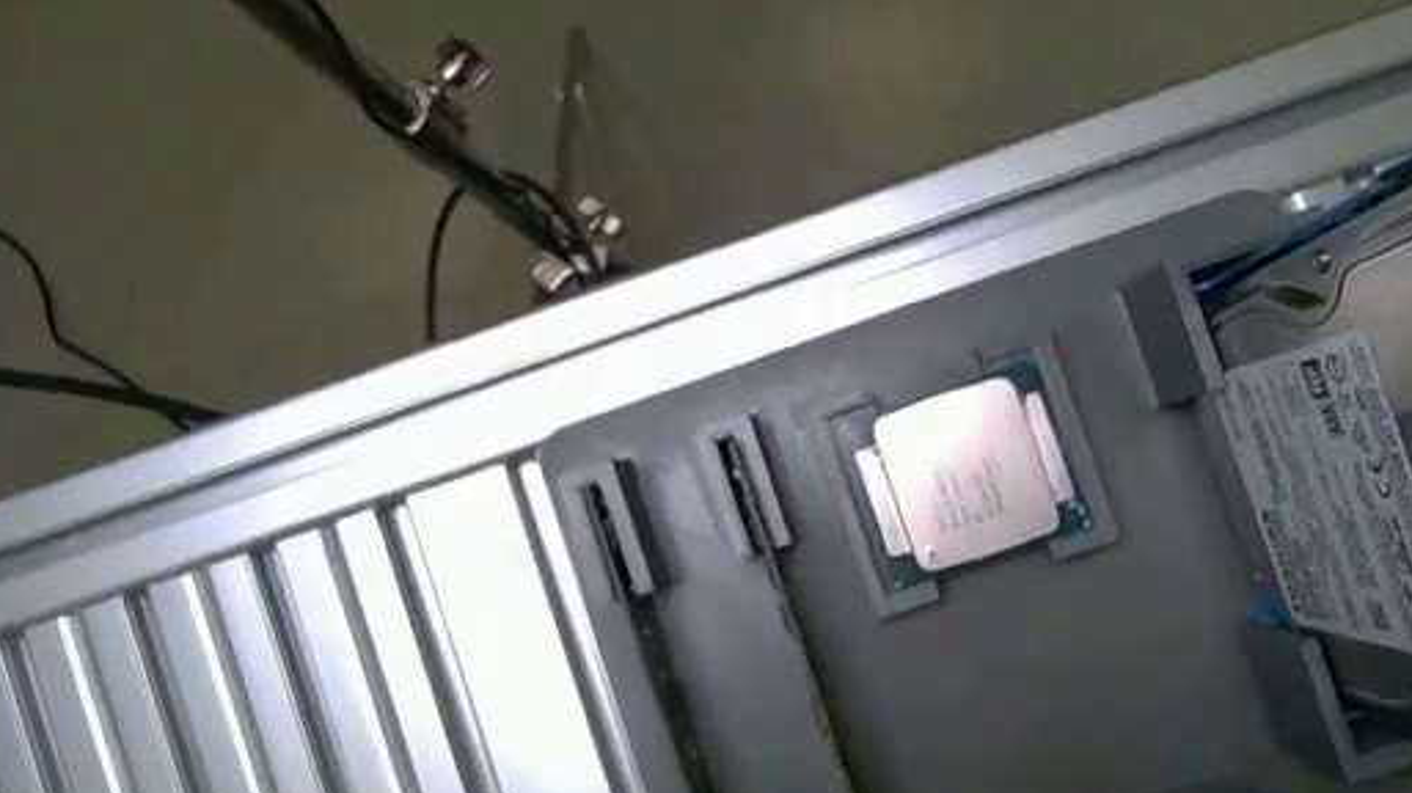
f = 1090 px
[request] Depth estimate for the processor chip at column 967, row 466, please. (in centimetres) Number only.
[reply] 27.0
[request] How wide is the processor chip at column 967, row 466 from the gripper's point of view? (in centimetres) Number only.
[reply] 4.7
